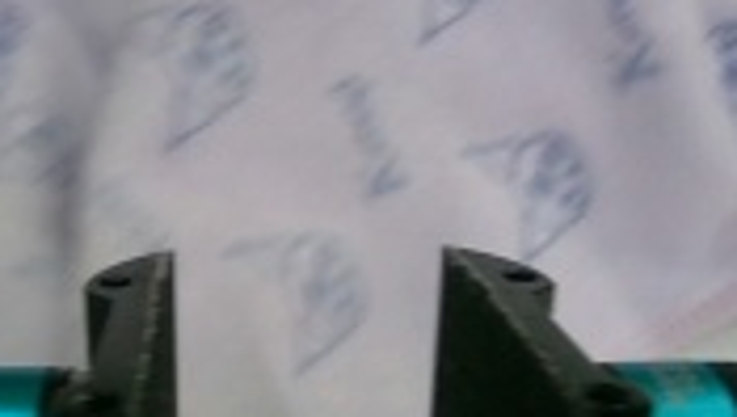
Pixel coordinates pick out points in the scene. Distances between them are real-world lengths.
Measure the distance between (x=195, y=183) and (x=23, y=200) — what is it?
0.04m

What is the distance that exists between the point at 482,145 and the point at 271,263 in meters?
0.05

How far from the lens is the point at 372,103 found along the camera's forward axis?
18.7 centimetres

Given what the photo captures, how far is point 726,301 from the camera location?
0.671ft

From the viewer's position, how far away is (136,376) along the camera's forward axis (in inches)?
2.88

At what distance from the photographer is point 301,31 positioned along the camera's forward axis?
189mm

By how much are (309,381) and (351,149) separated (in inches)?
1.87

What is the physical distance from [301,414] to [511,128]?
75 mm

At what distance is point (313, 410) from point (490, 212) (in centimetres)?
5.6

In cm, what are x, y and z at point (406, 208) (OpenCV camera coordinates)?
(0.7, 0.0, 18.1)

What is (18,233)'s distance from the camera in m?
0.17

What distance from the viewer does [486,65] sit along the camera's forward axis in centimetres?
19.7

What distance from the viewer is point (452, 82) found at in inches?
7.62

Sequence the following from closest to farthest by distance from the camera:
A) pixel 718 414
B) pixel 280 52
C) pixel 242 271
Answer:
pixel 718 414 → pixel 242 271 → pixel 280 52

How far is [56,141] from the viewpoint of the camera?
0.19 m

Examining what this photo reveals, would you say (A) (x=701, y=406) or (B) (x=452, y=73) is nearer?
(A) (x=701, y=406)

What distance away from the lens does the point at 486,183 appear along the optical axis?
18.9cm

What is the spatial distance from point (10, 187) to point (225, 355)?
6.1 centimetres

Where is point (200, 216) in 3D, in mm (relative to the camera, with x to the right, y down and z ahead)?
(-31, 2, 168)

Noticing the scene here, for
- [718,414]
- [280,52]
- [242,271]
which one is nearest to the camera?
[718,414]

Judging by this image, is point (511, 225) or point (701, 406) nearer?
point (701, 406)

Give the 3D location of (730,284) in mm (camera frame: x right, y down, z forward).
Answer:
(74, 17, 206)

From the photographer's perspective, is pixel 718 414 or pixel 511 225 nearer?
pixel 718 414
